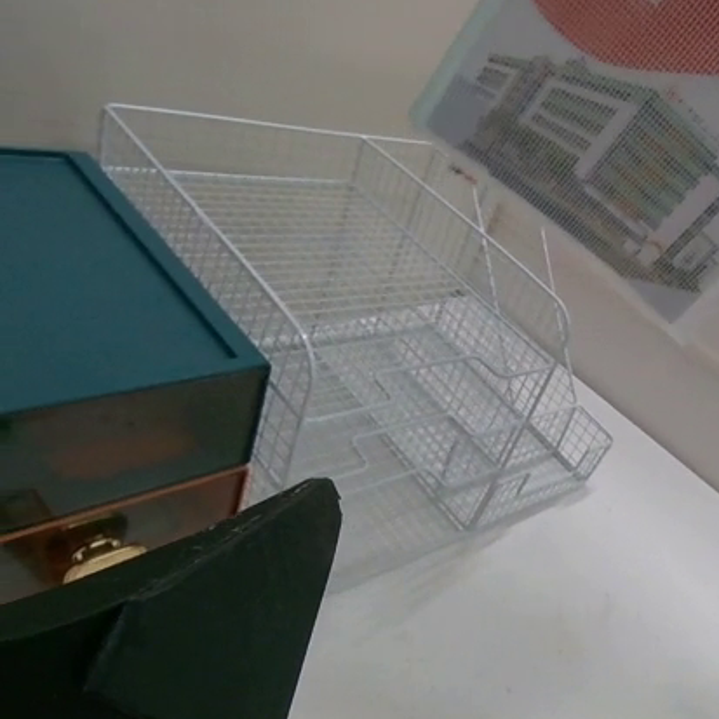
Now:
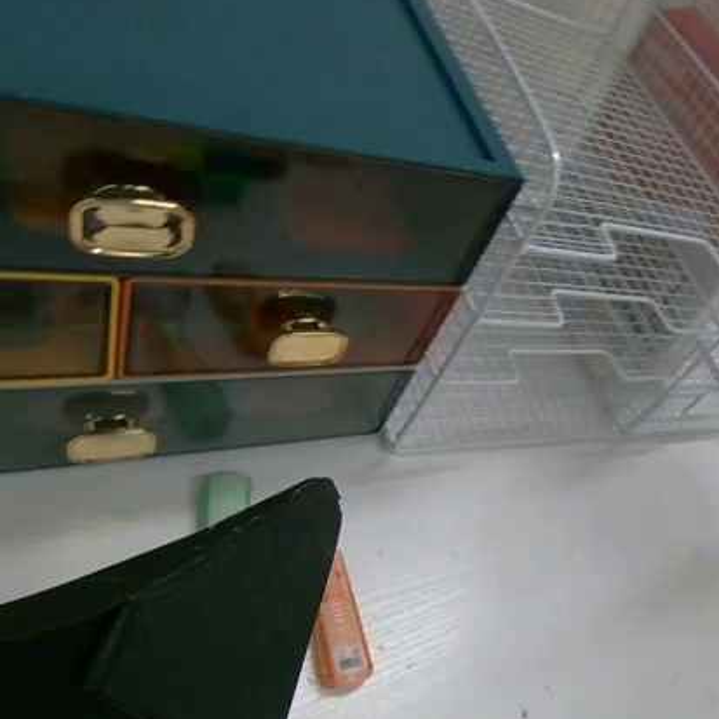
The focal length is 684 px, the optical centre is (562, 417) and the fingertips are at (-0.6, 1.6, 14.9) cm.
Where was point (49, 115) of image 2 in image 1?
out of view
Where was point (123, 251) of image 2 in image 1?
out of view
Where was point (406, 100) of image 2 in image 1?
[144, 323]
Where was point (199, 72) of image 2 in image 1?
out of view
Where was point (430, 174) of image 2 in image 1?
[181, 389]
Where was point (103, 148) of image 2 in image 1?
out of view
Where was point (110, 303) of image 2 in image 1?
out of view
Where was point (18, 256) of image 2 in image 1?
out of view
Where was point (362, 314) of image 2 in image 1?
[159, 518]
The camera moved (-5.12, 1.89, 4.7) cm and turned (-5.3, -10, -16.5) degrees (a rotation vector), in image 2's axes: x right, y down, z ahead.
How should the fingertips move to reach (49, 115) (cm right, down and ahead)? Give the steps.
Same point in image 1: out of view, so can't triangulate
Depth ~ 21.6 cm
Right of the camera ~ -16.4 cm
Down from the camera ~ -9.7 cm
Offset = (right, down, depth) - fingertips = (-16.4, -9.7, 21.6) - (-0.6, 1.6, 14.9) = (-15.8, -11.3, 6.7) cm
Is that point where the fingertips would close? no
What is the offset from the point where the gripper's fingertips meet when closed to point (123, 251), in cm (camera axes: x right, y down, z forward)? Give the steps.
Same point in image 1: out of view, so can't triangulate
Depth ~ 25.6 cm
Right of the camera ~ -16.7 cm
Down from the camera ~ -6.3 cm
Offset = (right, down, depth) - fingertips = (-16.7, -6.3, 25.6) - (-0.6, 1.6, 14.9) = (-16.1, -7.9, 10.7) cm
Is that point where the fingertips would close? no
